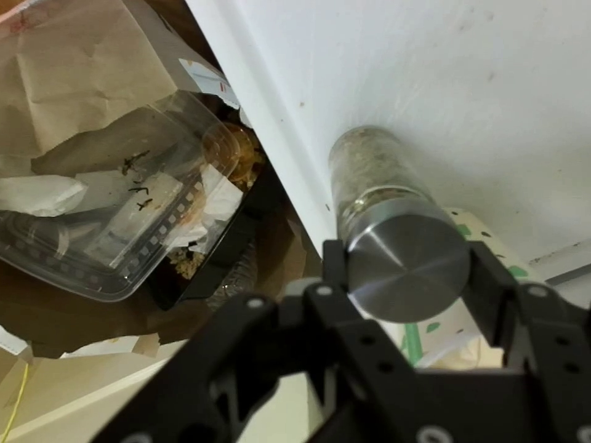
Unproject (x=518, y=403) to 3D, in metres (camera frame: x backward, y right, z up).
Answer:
(-0.085, 0.043, -0.035)

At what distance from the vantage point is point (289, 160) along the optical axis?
0.824 ft

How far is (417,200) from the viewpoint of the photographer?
0.15 metres

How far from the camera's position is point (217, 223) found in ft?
1.48

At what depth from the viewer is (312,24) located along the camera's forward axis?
0.710 ft

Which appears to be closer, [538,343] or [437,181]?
[538,343]

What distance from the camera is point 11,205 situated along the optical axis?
1.295 ft

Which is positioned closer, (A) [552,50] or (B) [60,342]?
(A) [552,50]

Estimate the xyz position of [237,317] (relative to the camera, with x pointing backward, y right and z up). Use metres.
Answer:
(-0.112, -0.014, -0.024)

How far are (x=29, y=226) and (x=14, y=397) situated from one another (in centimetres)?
90.2

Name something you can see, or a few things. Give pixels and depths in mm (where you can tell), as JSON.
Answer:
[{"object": "clear plastic container", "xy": [69, 258]}, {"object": "brown paper bag", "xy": [64, 87], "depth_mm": 382}]

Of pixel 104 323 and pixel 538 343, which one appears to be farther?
pixel 104 323

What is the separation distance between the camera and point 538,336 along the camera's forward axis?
95 mm

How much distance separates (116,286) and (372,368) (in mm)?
448

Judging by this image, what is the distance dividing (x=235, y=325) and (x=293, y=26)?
16.1cm

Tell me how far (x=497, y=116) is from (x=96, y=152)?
348 mm

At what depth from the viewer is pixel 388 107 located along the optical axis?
235 millimetres

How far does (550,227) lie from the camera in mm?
274
